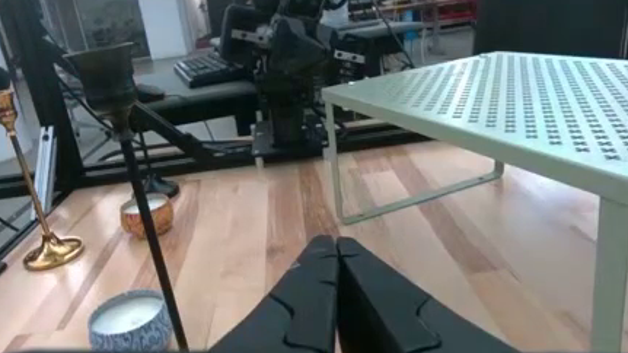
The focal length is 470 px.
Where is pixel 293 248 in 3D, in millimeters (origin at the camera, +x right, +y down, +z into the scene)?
(-22, 75, 495)

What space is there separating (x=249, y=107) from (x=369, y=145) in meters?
0.394

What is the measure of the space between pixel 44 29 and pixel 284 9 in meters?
0.362

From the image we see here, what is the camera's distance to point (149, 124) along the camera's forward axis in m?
0.733

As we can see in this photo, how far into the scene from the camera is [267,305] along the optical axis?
7.2 cm

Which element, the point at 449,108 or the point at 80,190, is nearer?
the point at 449,108

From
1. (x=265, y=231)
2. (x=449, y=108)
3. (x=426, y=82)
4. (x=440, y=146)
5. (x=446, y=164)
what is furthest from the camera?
(x=440, y=146)

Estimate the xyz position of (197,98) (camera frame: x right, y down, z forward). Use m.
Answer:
(-0.263, -0.176, 1.050)

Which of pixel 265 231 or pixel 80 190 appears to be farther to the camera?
pixel 80 190

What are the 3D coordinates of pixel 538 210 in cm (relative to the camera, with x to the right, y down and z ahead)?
(23.7, 3.6, 51.2)

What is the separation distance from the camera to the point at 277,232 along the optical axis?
0.531 m

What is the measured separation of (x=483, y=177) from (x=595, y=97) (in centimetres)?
27.2

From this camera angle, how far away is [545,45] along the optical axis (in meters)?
3.997

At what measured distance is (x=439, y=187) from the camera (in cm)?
59.7

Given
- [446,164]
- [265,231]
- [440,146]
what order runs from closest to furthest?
1. [265,231]
2. [446,164]
3. [440,146]

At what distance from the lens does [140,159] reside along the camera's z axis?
2.609 ft

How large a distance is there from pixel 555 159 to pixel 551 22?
14.001 feet

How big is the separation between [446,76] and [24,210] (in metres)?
0.611

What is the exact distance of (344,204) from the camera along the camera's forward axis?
0.581 meters

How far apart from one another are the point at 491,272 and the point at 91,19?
4434 mm

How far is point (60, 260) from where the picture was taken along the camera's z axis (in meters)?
0.517

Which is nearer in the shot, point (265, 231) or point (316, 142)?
point (265, 231)

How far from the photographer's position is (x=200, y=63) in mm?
1265
